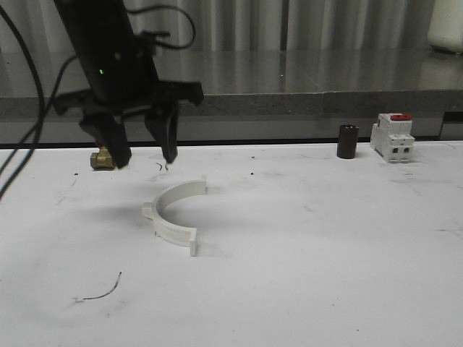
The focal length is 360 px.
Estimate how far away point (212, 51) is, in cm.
122.9
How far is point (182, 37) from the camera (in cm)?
119.9
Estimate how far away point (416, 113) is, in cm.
63.2
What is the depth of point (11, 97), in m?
0.62
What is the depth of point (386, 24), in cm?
123.4
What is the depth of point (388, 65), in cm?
124.5
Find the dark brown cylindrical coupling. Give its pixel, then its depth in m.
(346, 142), 0.578 m
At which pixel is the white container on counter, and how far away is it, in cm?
(445, 29), 101.3 cm
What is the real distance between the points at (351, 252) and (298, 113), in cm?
31.6
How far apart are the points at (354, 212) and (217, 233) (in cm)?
17.5
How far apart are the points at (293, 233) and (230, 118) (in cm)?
30.2
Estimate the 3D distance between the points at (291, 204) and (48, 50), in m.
1.18
